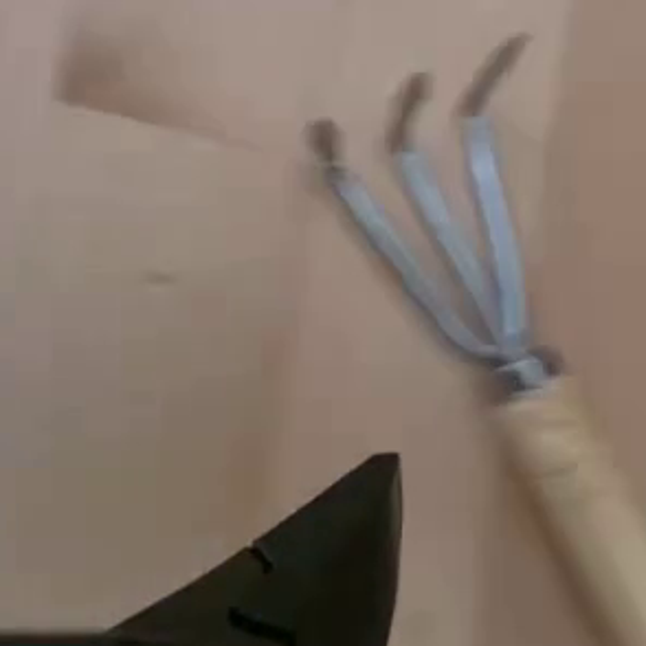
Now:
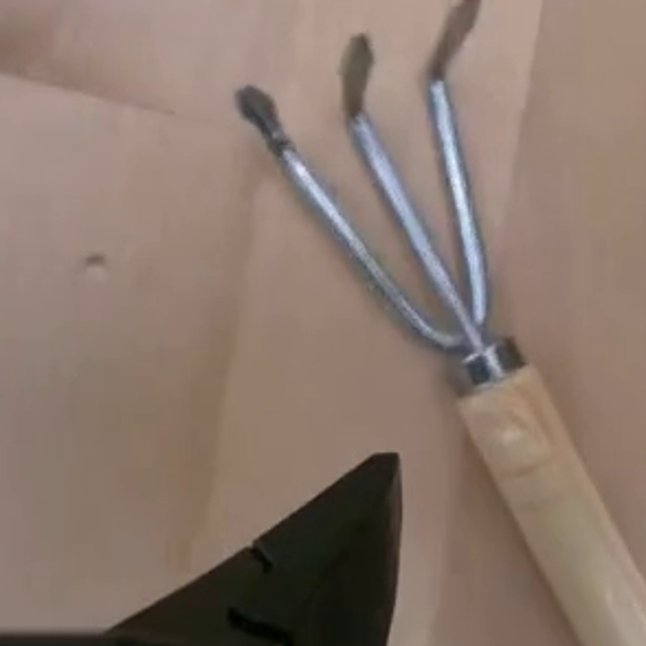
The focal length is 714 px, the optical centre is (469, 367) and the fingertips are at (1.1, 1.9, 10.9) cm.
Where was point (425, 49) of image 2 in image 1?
[462, 84]
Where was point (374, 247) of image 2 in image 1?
[418, 266]
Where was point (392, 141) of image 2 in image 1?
[439, 168]
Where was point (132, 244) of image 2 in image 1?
[195, 263]
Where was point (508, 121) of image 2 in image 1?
[538, 151]
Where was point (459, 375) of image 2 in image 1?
[495, 384]
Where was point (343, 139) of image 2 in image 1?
[388, 165]
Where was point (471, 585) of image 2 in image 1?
[506, 580]
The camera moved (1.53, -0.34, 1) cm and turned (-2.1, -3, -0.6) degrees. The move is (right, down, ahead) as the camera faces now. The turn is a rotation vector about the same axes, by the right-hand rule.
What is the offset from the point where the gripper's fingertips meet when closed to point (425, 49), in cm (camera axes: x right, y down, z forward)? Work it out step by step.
In image 1: (462, 84)
Lens distortion: small
Corrected for the turn = (462, 84) rotated by (2.1, 3, 0.6) degrees = (503, 53)
Disparity in x = 503 - 425 = 78 px
Pixels from centre = 503 - 469 = 34 px
Depth = (focal length · move right - pixels from centre · move ahead) / disparity = (714 · 1.53 - 34 · 1) / 78 = (1092.42 - 34) / 78 = 1058.42 / 78 = 13.6 cm
Right of the camera = (x - centre x) · depth / focal length = (425 - 469) · 13.6 / 714 = -0.8 cm
Down from the camera = (y - centre y) · depth / focal length = (49 - 367) · 13.6 / 714 = -6.1 cm
From the fingertips = (right, down, depth) - fingertips = (-0.8, -6.1, 13.6) - (1.1, 1.9, 10.9) = (-1.9, -8.0, 2.7) cm
Would the fingertips close on that exact spot? no
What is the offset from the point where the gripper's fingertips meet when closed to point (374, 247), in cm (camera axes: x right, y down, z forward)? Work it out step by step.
In image 1: (418, 266)
Lens distortion: small
Corrected for the turn = (418, 266) rotated by (2.1, 3, 0.6) degrees = (456, 239)
Disparity in x = 456 - 374 = 82 px
Pixels from centre = 456 - 469 = -13 px
Depth = (focal length · move right - pixels from centre · move ahead) / disparity = (714 · 1.53 - (-13) · 1) / 82 = (1092.42 - (-13)) / 82 = 1105.42 / 82 = 13.5 cm
Right of the camera = (x - centre x) · depth / focal length = (374 - 469) · 13.5 / 714 = -1.8 cm
Down from the camera = (y - centre y) · depth / focal length = (247 - 367) · 13.5 / 714 = -2.3 cm
From the fingertips = (right, down, depth) - fingertips = (-1.8, -2.3, 13.5) - (1.1, 1.9, 10.9) = (-2.9, -4.2, 2.6) cm
Would the fingertips close on that exact spot? no
